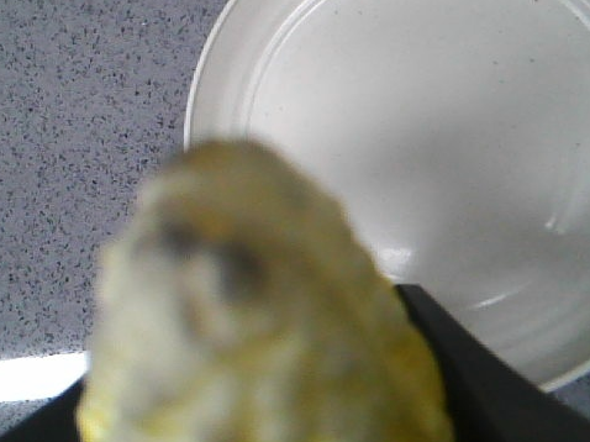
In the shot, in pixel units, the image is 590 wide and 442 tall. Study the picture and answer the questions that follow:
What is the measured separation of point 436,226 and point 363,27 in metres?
0.09

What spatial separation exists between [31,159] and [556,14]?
269 millimetres

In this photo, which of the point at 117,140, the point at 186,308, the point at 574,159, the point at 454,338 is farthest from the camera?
the point at 117,140

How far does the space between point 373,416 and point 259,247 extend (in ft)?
0.09

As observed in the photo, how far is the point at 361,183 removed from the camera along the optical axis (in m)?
0.26

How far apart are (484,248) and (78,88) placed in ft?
0.73

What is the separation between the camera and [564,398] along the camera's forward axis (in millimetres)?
241

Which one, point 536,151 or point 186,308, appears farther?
point 536,151

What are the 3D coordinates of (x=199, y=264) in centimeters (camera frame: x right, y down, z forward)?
(-1.0, 0.5, 6.6)

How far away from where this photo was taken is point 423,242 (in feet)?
0.83

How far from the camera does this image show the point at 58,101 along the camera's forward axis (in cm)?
32.8

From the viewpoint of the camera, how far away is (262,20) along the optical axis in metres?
0.26

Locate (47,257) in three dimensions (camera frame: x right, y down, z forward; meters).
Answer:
(-0.134, 0.020, 0.333)

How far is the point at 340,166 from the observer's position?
0.27 metres

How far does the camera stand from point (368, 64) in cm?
26.0

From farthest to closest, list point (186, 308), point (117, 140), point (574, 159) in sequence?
point (117, 140) > point (574, 159) > point (186, 308)

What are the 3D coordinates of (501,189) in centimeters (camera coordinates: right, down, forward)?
(8.1, -1.2, 24.2)

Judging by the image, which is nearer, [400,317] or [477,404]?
[477,404]

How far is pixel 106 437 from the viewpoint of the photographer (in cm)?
7.1

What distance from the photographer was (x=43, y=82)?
332 mm

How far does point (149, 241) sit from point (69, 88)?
11.35 inches

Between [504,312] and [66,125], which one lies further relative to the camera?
[66,125]

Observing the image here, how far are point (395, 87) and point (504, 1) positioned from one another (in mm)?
53
